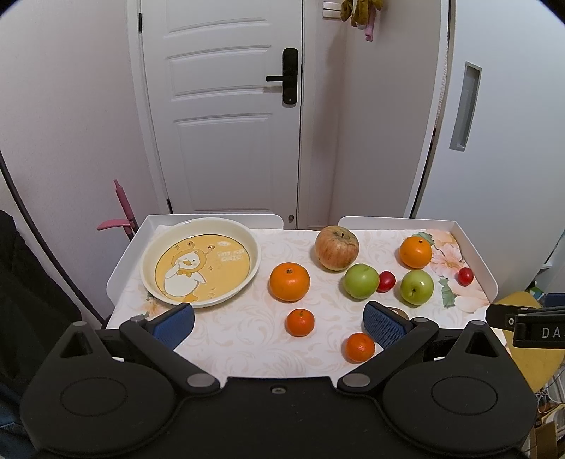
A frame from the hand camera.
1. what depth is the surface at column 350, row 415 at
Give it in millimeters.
48 millimeters.
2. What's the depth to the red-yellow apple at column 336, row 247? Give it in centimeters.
Estimated at 39.1 centimeters.
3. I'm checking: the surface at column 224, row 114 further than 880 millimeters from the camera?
yes
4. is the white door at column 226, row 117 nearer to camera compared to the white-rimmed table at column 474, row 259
no
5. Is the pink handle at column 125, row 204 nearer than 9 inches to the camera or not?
no
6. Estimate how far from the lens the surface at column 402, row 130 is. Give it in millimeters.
Roughly 536 millimeters from the viewpoint.
